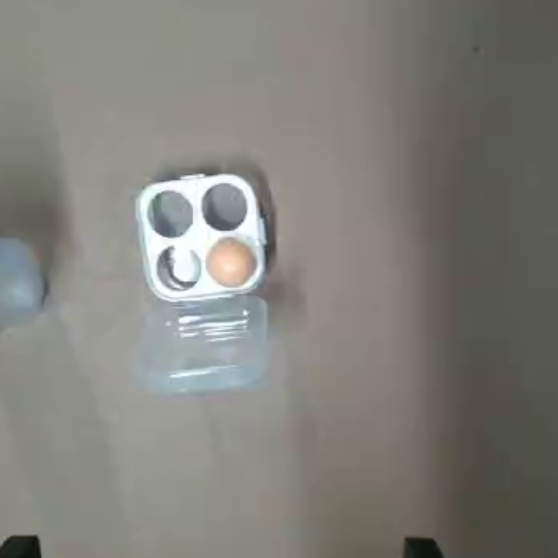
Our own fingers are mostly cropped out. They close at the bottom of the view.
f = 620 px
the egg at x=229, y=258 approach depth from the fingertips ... 37 centimetres
